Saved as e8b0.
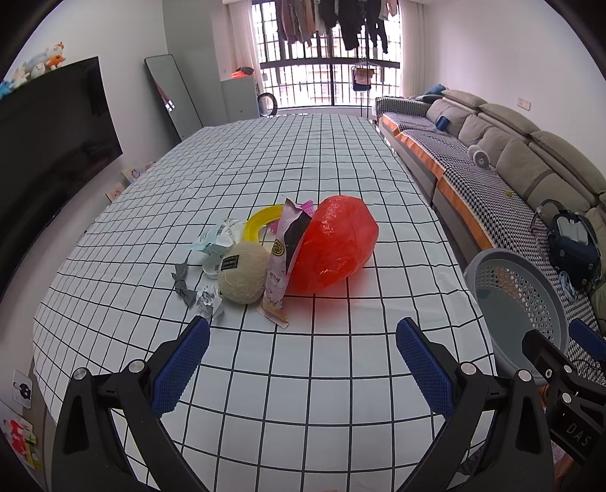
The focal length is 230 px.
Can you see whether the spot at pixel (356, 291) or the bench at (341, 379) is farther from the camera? The spot at pixel (356, 291).
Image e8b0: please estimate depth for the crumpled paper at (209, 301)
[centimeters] 23.5cm.
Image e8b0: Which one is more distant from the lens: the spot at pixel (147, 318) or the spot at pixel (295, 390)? The spot at pixel (147, 318).
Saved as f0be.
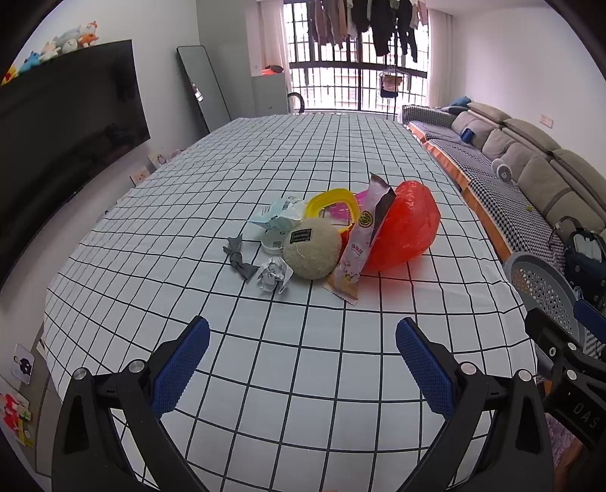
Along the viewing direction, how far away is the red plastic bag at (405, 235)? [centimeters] 20.1cm.
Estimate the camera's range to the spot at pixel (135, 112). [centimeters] 100.7cm.
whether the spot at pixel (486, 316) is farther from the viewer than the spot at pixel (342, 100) No.
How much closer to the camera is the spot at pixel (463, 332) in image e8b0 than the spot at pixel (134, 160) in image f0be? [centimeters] 97.9cm.
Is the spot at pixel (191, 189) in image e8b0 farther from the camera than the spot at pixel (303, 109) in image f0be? No.
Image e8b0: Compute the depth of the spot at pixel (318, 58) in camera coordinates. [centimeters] 275.1cm.
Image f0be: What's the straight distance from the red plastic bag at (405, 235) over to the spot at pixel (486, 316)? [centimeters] 15.0cm.
